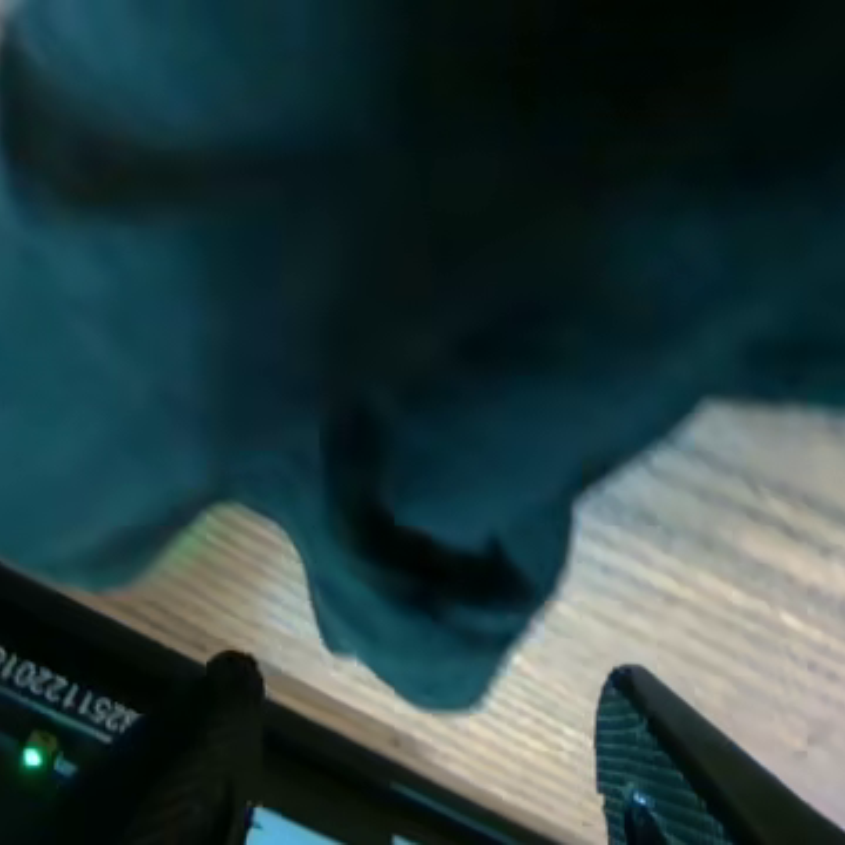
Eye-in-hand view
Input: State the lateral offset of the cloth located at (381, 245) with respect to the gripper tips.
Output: 0.004 m to the left
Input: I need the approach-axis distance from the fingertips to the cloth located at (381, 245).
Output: 0.007 m
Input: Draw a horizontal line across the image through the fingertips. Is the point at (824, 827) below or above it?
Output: below
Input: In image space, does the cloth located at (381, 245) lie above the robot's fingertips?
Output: yes
